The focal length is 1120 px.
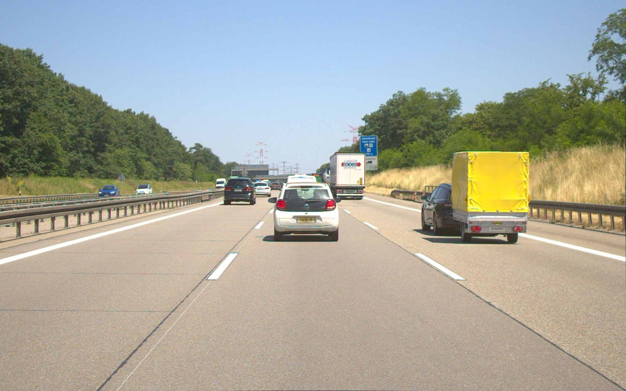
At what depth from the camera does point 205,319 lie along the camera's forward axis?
12266 mm

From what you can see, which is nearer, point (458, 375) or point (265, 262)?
point (458, 375)

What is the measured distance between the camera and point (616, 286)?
54.2 ft

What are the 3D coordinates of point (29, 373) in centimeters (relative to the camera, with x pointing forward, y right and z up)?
(885, -223, -143)

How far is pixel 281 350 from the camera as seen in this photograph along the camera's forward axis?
10.1 meters

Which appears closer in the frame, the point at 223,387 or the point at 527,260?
the point at 223,387

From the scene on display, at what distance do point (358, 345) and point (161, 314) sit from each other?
3076 millimetres

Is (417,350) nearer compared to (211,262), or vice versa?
(417,350)

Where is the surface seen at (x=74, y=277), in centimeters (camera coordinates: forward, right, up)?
(1725, -365, -132)

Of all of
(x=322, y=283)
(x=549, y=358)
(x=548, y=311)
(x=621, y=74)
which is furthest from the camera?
(x=621, y=74)

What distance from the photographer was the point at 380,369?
358 inches

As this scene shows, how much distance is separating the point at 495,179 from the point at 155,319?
1474 cm

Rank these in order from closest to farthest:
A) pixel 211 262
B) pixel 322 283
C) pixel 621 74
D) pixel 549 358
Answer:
pixel 549 358, pixel 322 283, pixel 211 262, pixel 621 74

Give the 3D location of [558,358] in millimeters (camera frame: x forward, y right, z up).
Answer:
(9689, 2143, -1442)

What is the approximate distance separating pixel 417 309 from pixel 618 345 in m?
3.43

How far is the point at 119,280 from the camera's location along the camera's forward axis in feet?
55.3

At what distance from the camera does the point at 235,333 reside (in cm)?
1117

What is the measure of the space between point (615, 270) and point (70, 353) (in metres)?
12.2

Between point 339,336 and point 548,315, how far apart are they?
3.01m

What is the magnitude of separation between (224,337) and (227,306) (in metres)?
2.56

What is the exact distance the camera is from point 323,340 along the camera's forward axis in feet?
35.2

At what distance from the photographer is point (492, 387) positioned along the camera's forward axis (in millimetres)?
8287

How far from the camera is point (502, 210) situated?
2566 centimetres
